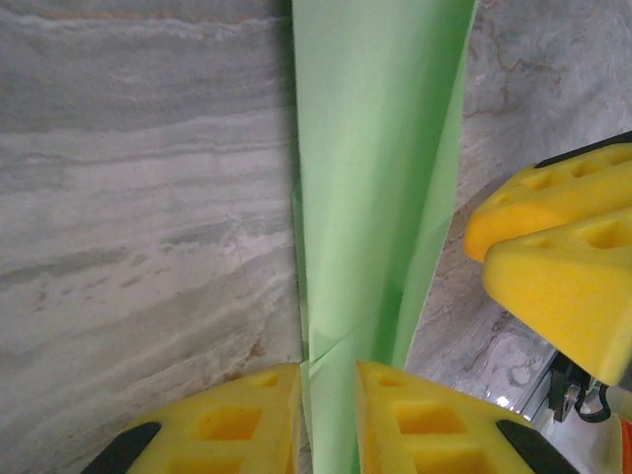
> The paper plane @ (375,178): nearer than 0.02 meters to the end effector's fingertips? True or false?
false
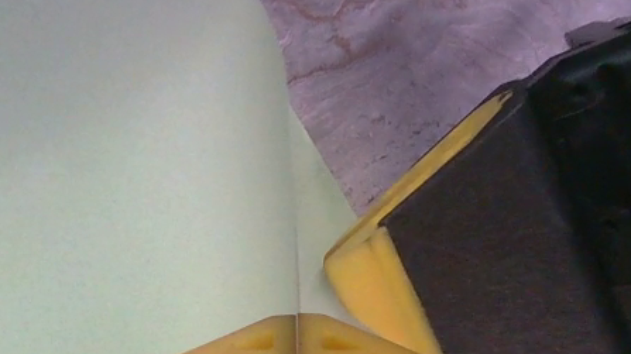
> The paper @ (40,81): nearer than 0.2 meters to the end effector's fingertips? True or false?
true
